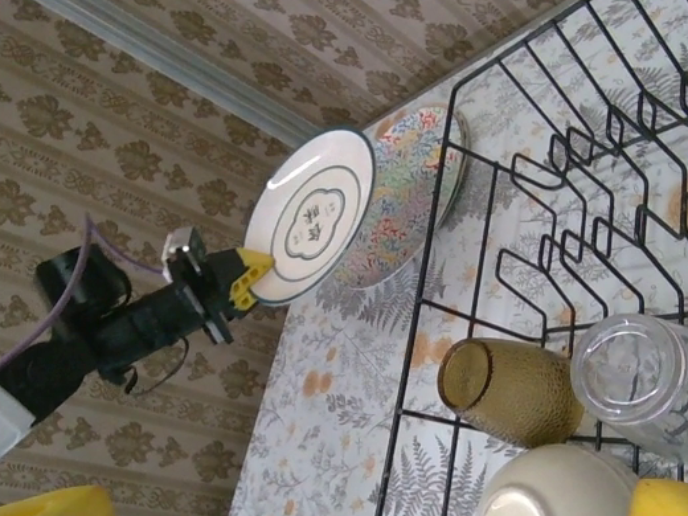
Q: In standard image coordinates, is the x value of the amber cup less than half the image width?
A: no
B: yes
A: A
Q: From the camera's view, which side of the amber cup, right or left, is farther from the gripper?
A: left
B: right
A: B
